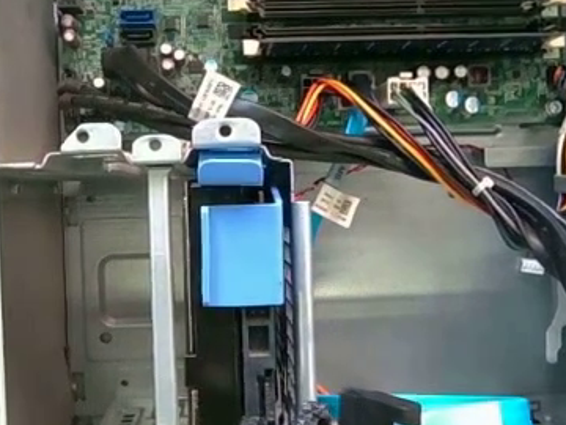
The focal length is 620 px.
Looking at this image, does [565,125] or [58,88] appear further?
[565,125]

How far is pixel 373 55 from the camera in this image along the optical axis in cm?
29.5

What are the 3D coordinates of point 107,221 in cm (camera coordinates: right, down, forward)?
(-8.8, 0.4, 30.6)

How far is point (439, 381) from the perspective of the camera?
0.330 metres

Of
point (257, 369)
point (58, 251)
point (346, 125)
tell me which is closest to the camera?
point (257, 369)

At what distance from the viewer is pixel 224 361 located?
164mm

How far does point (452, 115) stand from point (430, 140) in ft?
0.188

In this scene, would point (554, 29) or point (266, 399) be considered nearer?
point (266, 399)

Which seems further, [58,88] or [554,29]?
[554,29]

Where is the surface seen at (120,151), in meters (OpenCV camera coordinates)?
(-0.042, -0.016, 0.157)

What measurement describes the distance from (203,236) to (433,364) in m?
0.210

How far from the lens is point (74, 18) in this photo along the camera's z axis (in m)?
0.285

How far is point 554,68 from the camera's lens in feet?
1.016

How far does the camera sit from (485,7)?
0.300 meters

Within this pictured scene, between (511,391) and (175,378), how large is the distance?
0.760 feet

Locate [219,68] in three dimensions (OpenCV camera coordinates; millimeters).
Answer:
(-31, -69, 295)

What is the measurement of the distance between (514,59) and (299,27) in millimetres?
108

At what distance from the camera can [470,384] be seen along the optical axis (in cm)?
33.2

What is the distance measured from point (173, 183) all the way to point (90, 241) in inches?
6.21

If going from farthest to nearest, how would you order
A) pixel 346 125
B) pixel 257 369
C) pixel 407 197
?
pixel 407 197
pixel 346 125
pixel 257 369

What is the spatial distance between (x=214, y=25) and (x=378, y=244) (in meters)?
0.137

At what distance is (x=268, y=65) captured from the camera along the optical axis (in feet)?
0.971

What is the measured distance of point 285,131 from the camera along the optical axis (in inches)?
9.20
